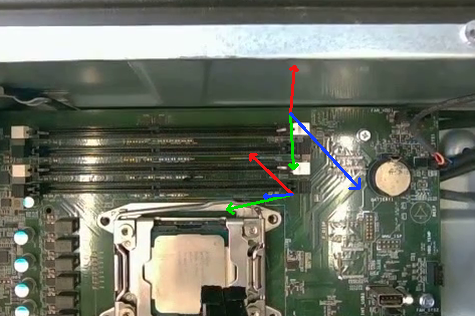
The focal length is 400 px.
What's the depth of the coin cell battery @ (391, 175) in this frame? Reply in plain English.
The coin cell battery @ (391, 175) lies at roughly 22.0 cm from the camera.

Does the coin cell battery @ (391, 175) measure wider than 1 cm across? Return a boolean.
True

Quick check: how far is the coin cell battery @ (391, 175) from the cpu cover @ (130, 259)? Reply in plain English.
The direct distance between the coin cell battery @ (391, 175) and the cpu cover @ (130, 259) works out to 15.1 cm.

